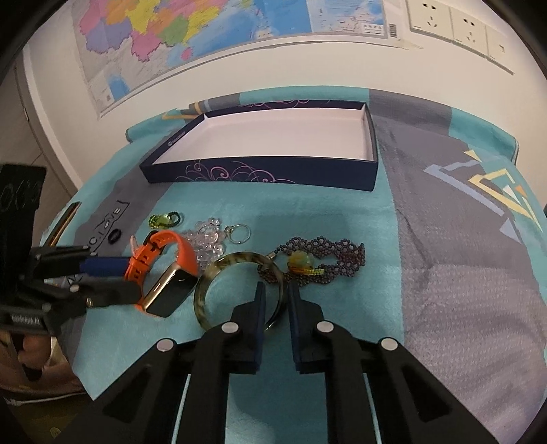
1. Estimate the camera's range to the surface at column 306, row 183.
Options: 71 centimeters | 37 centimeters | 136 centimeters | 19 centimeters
19 centimeters
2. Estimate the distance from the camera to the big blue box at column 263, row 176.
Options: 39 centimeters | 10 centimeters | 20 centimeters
20 centimeters
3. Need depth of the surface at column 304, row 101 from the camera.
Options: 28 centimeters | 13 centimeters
28 centimeters
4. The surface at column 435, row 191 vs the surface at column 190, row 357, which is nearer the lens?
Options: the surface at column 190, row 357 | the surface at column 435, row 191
the surface at column 190, row 357
